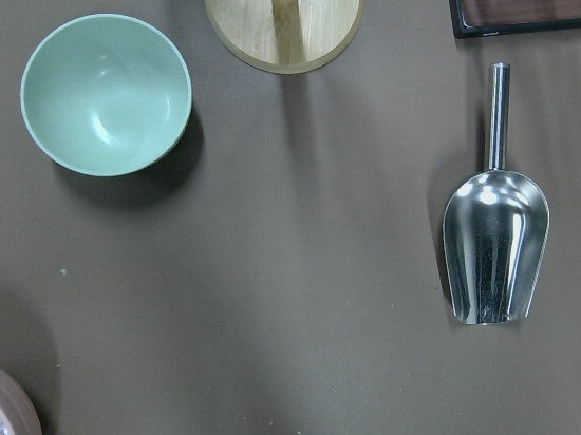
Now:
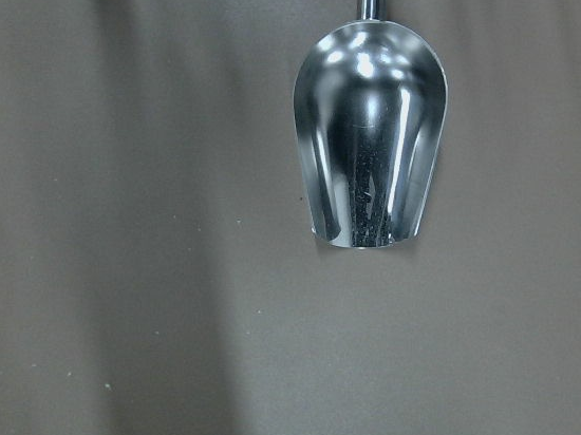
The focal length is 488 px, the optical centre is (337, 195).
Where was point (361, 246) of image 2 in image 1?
[484, 323]
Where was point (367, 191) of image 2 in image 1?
[489, 283]
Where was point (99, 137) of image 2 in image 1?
[294, 243]
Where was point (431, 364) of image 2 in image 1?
[532, 408]
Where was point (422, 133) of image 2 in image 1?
[530, 242]
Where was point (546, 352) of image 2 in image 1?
out of view
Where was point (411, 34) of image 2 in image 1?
[522, 177]
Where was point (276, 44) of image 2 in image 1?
[417, 175]
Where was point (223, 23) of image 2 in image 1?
[380, 161]
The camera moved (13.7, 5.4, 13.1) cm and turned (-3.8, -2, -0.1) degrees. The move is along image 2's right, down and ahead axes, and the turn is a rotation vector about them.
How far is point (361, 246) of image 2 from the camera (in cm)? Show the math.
Same point in image 1: (484, 323)
Lens distortion: small
Without the rotation = (484, 323) rotated by (3.8, 2, 0.1) degrees = (500, 290)
Shift in x = 500 - 361 = 139 px
Pixels from centre = 500 - 337 = 163 px
Depth = (focal length * move right - pixels from centre * move ahead) / shift = (488 * 13.7 - 163 * 13.1) / 139 = (6685.6 - 2135.3) / 139 = 4550.3 / 139 = 32.7 cm
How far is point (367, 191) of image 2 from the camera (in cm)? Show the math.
Same point in image 1: (489, 283)
Lens distortion: small
Without the rotation = (489, 283) rotated by (3.8, 2, 0.1) degrees = (506, 251)
Shift in x = 506 - 367 = 139 px
Pixels from centre = 506 - 337 = 169 px
Depth = (focal length * move right - pixels from centre * move ahead) / shift = (488 * 13.7 - 169 * 13.1) / 139 = (6685.6 - 2213.9) / 139 = 4471.7 / 139 = 32.2 cm
